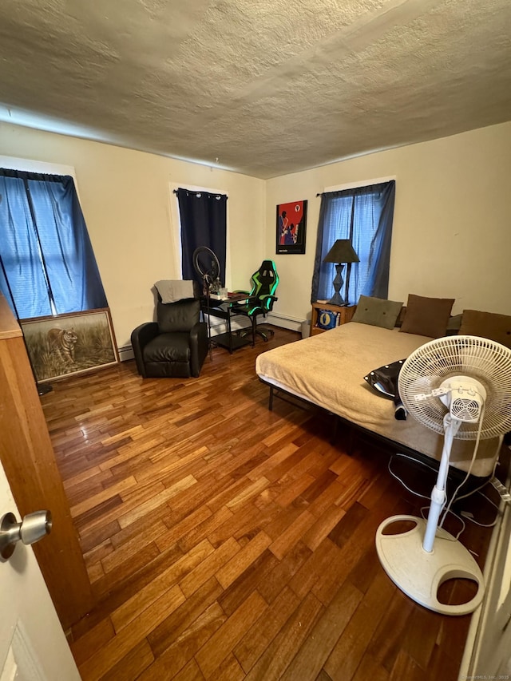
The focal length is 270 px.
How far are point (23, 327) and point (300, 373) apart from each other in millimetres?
2880

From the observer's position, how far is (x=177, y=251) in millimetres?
3791

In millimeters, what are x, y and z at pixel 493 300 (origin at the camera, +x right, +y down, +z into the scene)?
(2456, -413, 2803)

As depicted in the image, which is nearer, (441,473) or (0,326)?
(0,326)

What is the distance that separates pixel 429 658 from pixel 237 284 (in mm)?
4382

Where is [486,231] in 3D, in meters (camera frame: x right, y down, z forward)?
(2.33, -1.10, 2.74)

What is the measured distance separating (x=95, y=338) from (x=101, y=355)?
23 cm

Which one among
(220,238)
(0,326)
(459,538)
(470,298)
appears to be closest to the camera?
(0,326)

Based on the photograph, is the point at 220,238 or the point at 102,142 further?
the point at 220,238

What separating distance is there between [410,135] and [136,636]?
425cm

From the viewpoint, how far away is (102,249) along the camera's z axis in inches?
125

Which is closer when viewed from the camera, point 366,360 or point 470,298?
point 366,360

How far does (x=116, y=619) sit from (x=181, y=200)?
397 cm

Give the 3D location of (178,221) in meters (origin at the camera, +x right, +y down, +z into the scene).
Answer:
(-1.06, -1.63, 3.72)

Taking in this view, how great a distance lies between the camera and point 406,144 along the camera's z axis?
119 inches

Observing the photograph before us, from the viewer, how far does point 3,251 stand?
259cm

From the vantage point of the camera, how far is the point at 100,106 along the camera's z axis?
2.19 m

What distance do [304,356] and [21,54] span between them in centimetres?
263

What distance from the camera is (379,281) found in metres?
3.50

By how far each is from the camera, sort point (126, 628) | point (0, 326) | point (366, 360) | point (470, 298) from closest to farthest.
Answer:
1. point (0, 326)
2. point (126, 628)
3. point (366, 360)
4. point (470, 298)

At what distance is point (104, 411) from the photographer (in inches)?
100

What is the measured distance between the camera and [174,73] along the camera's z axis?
69.9 inches

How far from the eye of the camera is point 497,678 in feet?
2.43
